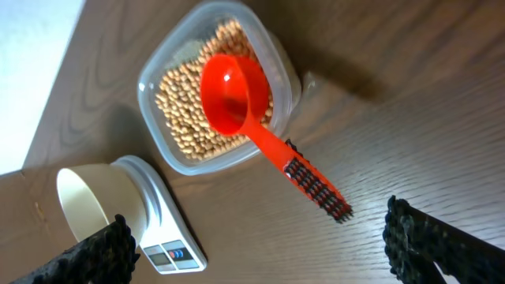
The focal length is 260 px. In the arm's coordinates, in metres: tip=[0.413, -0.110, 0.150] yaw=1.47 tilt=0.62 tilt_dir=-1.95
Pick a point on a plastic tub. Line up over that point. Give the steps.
Plastic tub: at (193, 31)
Going straight down, the gripper lands at: (355, 140)
Error right in the image ≈ -0.120 m
Error up in the image ≈ 0.089 m
Image right, in the arm's axes = (cos(yaw), sin(yaw)) = (cos(1.47), sin(1.47)) = (0.101, 0.995)
Image up, in the arm's axes = (-sin(yaw), cos(yaw)) = (-0.995, 0.101)
Move = error right × image right + error up × image up = -0.120 × (0.101, 0.995) + 0.089 × (-0.995, 0.101) = (-0.101, -0.110) m
Target = tip + move = (0.413, -0.110) + (-0.101, -0.110) = (0.312, -0.220) m
Distance to move = √((-0.101)² + (-0.110)²) = 0.149 m
Lined up before the move (within 0.02 m)? 0.149 ≥ 0.02, so no
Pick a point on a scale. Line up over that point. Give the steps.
Scale: at (167, 244)
Going straight down, the gripper lands at: (355, 140)
Error right in the image ≈ -0.269 m
Error up in the image ≈ -0.218 m
Image right, in the arm's axes = (cos(yaw), sin(yaw)) = (cos(1.47), sin(1.47)) = (0.101, 0.995)
Image up, in the arm's axes = (-sin(yaw), cos(yaw)) = (-0.995, 0.101)
Move = error right × image right + error up × image up = -0.269 × (0.101, 0.995) + (-0.218) × (-0.995, 0.101) = (0.190, -0.290) m
Target = tip + move = (0.413, -0.110) + (0.190, -0.290) = (0.603, -0.400) m
Distance to move = √(0.190² + (-0.290)²) = 0.347 m
Lined up before the move (within 0.02 m)? 0.347 ≥ 0.02, so no
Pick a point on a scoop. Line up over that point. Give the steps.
Scoop: at (233, 84)
Going straight down, the gripper lands at: (355, 140)
Error right in the image ≈ -0.091 m
Error up in the image ≈ 0.047 m
Image right, in the arm's axes = (cos(yaw), sin(yaw)) = (cos(1.47), sin(1.47)) = (0.101, 0.995)
Image up, in the arm's axes = (-sin(yaw), cos(yaw)) = (-0.995, 0.101)
Move = error right × image right + error up × image up = -0.091 × (0.101, 0.995) + 0.047 × (-0.995, 0.101) = (-0.056, -0.086) m
Target = tip + move = (0.413, -0.110) + (-0.056, -0.086) = (0.357, -0.196) m
Distance to move = √((-0.056)² + (-0.086)²) = 0.103 m
Lined up before the move (within 0.02 m)? 0.103 ≥ 0.02, so no
